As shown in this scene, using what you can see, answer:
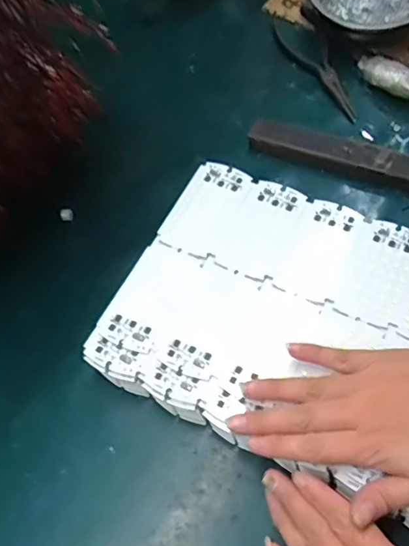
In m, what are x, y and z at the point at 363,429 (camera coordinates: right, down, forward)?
(0.098, 0.096, 0.297)

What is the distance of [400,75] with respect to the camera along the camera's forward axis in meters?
0.51

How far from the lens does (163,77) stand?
576 mm

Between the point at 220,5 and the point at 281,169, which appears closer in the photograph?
the point at 281,169

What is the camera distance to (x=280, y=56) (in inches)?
22.86

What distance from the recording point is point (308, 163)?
492 millimetres

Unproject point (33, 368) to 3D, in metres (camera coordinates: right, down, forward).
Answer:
(-0.134, 0.079, 0.420)

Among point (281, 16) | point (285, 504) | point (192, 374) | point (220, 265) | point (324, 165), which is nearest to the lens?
point (285, 504)

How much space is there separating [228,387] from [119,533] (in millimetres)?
125

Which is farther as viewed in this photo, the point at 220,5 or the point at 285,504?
the point at 220,5

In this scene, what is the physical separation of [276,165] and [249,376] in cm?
22.9

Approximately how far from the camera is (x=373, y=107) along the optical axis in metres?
0.54

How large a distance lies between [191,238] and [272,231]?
0.07 meters

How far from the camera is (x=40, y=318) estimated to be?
44.4cm

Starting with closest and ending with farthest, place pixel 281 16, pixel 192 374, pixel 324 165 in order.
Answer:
pixel 192 374, pixel 324 165, pixel 281 16

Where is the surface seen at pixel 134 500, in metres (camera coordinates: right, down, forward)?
(-0.049, 0.161, 0.348)

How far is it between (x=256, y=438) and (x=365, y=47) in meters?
0.43

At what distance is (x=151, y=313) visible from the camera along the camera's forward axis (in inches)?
15.43

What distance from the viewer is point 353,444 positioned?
297 mm

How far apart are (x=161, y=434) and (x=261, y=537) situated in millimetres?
106

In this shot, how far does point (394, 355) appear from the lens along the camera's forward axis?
32.8 cm

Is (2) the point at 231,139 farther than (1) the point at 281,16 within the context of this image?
No

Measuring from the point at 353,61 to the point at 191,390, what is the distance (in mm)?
393
